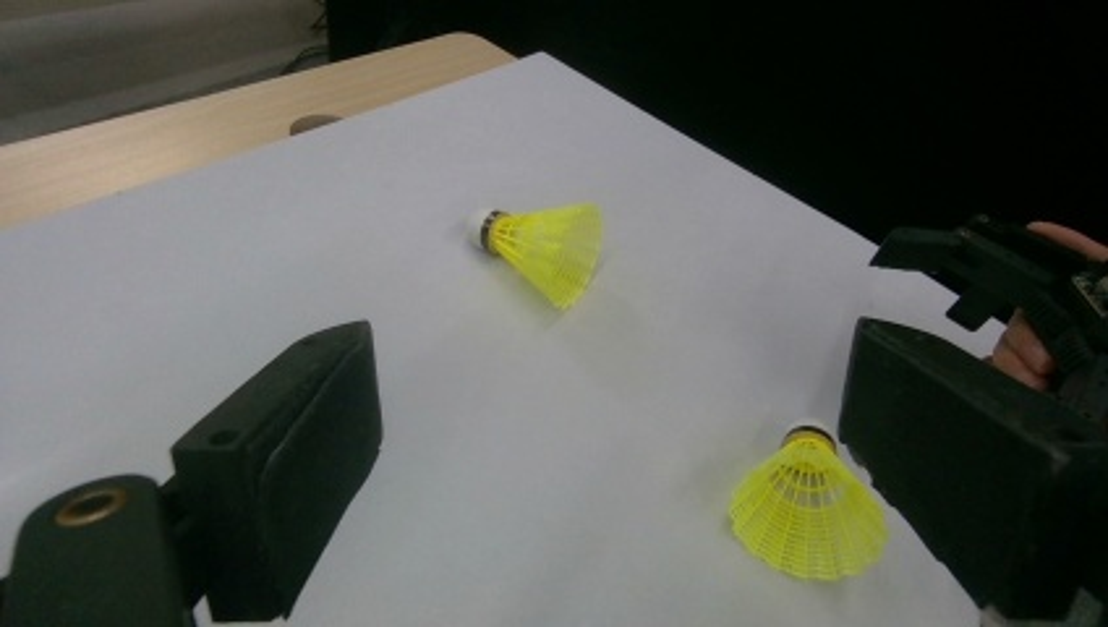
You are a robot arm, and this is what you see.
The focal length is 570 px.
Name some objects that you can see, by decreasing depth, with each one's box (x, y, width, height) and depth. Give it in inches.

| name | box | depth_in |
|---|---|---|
| yellow shuttlecock | [470, 204, 134, 107] | 12.3 |
| yellow shuttlecock | [729, 426, 159, 154] | 11.2 |

